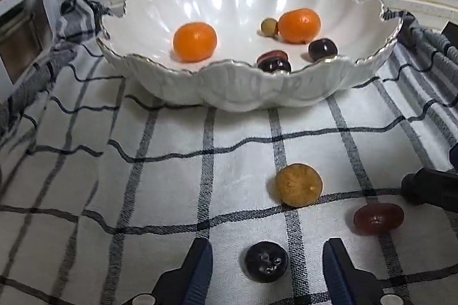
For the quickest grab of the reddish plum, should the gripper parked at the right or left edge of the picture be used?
right
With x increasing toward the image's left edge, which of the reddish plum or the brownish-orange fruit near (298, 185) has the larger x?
the brownish-orange fruit
